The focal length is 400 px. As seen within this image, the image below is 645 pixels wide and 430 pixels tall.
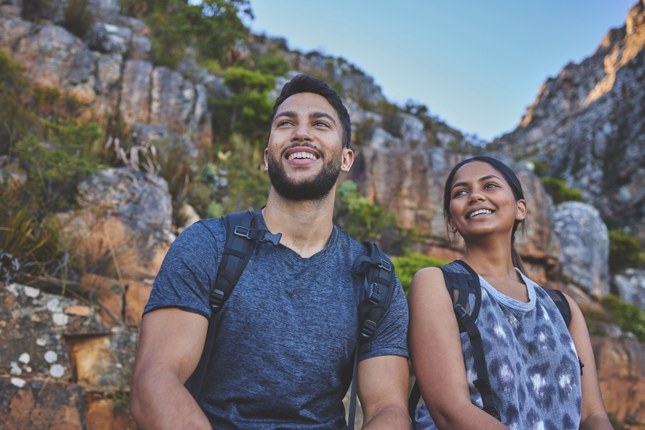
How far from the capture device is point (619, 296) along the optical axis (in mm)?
13250

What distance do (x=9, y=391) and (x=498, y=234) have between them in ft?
12.1

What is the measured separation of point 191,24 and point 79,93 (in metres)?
8.42

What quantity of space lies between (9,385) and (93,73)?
25.7 ft

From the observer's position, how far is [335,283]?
1884mm

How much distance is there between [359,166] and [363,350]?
432 inches

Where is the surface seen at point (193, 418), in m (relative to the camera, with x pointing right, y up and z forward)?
(-0.44, -0.70, 1.35)

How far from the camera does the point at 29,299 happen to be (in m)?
3.54

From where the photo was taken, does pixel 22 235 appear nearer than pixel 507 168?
No

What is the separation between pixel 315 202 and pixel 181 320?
89 cm

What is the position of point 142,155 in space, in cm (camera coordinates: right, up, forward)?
(-291, 97, 640)

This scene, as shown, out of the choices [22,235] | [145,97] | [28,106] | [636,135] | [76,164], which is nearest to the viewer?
[22,235]

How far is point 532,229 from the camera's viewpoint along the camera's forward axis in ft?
40.3

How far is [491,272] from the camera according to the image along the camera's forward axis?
7.51 ft

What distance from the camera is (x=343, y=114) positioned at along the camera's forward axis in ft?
7.88

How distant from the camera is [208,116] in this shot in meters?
10.8

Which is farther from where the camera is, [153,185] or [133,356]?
[153,185]

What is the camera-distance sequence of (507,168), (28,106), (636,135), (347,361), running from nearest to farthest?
(347,361)
(507,168)
(28,106)
(636,135)

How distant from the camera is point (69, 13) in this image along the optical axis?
9.15 metres

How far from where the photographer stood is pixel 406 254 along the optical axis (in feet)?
29.9

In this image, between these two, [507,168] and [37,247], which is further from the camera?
[37,247]

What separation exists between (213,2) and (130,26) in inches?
199

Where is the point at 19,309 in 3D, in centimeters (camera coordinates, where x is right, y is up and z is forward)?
(-264, -83, 345)
